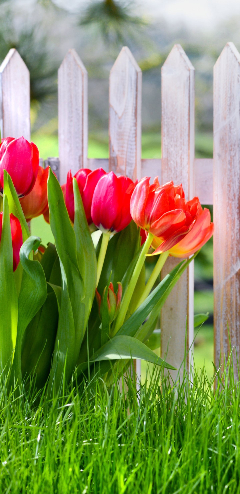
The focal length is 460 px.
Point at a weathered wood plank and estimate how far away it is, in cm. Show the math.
Pixel: (183, 175)
Edges: (176, 375), (178, 44)
Apparent size = √((178 − 176)² + (375 − 44)²) = 331 px
Actual size ≈ 56.1 cm
Depth = focal length × actual size ÷ apparent size = 460 × 56.1 ÷ 331 = 78.0 cm
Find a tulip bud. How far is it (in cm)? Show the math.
Pixel: (112, 203)
Edges: (107, 232), (116, 176)
Apparent size = √((116 − 107)² + (232 − 176)²) = 57 px
Actual size ≈ 6.5 cm
Depth = focal length × actual size ÷ apparent size = 460 × 6.5 ÷ 57 = 52.5 cm
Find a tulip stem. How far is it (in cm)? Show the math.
Pixel: (132, 284)
Edges: (113, 335), (150, 233)
Apparent size = √((150 − 113)² + (335 − 233)²) = 109 px
Actual size ≈ 12.8 cm
Depth = focal length × actual size ÷ apparent size = 460 × 12.8 ÷ 109 = 54.0 cm
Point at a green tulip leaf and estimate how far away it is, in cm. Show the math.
Pixel: (67, 285)
Edges: (49, 168), (67, 380)
Apparent size = √((67 − 49)² + (380 − 168)²) = 213 px
Actual size ≈ 22.9 cm
Depth = focal length × actual size ÷ apparent size = 460 × 22.9 ÷ 213 = 49.5 cm
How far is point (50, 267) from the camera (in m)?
0.590
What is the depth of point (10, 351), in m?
0.485
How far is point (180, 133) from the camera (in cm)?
77.2
